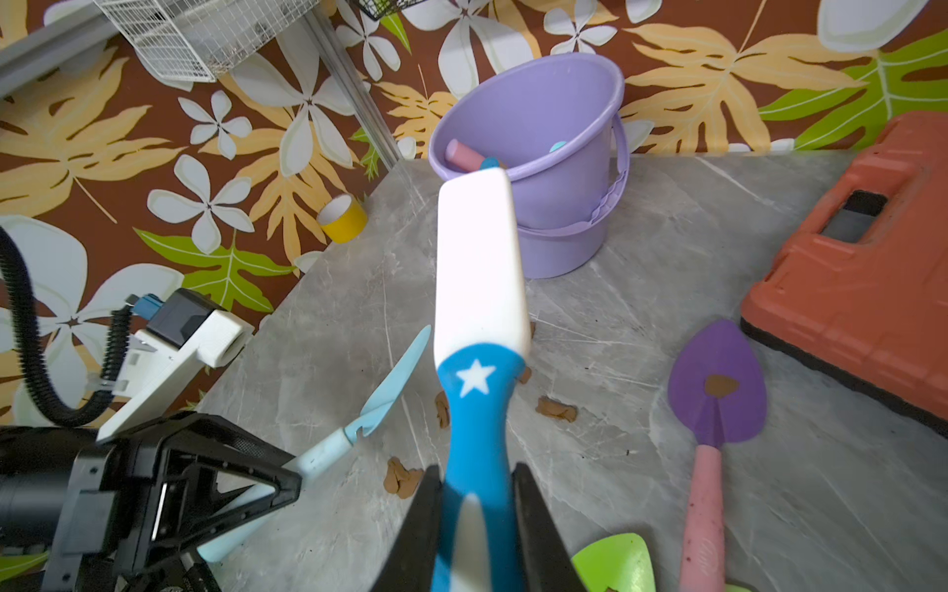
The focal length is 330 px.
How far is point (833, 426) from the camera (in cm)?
25.9
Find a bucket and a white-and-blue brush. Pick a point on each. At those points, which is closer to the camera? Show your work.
Bucket: pixel (551, 101), depth ≈ 41.4 cm
White-and-blue brush: pixel (482, 319), depth ≈ 11.4 cm
Compare the depths: 11.4 < 41.4
Closer to the camera: white-and-blue brush
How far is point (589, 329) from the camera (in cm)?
37.9
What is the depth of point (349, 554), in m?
0.34
